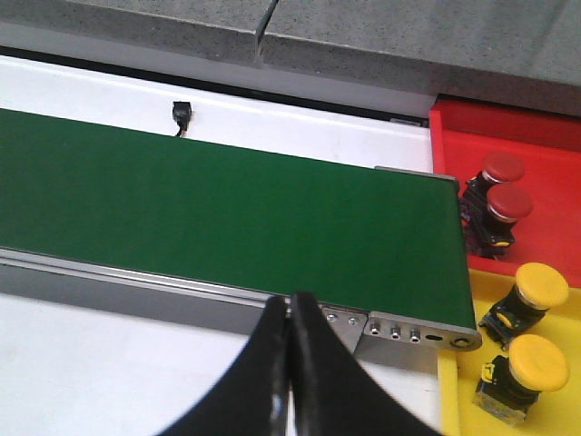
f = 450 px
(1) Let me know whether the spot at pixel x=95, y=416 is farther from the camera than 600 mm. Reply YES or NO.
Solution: NO.
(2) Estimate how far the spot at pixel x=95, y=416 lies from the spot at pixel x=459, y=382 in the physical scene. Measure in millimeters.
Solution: 276 mm.
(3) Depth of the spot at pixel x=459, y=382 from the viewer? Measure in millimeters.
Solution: 355 mm.
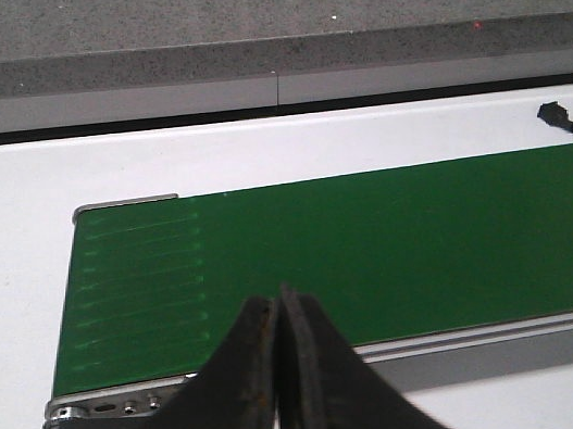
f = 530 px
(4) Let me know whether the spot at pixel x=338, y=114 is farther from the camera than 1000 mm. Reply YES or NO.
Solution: NO.
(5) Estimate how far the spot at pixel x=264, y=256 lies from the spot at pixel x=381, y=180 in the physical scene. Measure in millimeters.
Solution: 117 mm.
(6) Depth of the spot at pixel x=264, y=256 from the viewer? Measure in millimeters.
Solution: 372 mm.
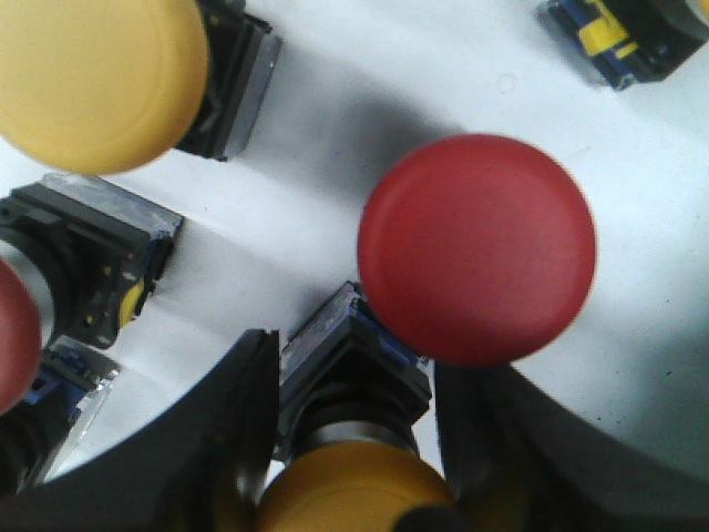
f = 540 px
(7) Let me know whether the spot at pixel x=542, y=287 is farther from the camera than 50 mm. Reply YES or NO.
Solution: YES.
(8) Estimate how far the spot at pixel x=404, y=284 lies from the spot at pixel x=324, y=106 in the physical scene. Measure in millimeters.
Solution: 82 mm.
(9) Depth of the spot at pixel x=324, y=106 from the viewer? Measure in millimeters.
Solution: 157 mm.
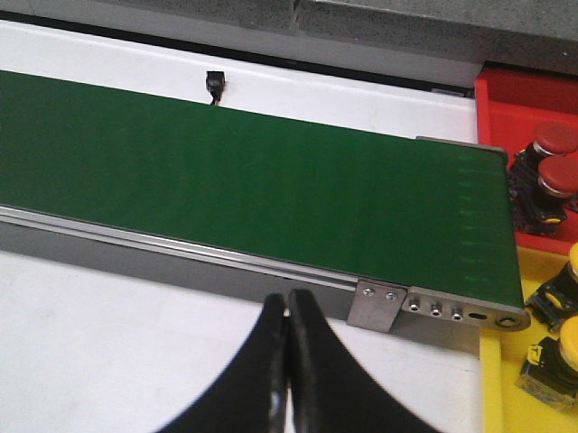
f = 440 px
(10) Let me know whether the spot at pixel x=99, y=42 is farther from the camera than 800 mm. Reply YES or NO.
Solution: NO.
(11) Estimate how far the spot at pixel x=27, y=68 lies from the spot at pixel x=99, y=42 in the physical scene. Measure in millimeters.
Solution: 94 mm.
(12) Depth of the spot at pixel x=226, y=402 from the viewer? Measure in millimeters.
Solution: 68 mm.
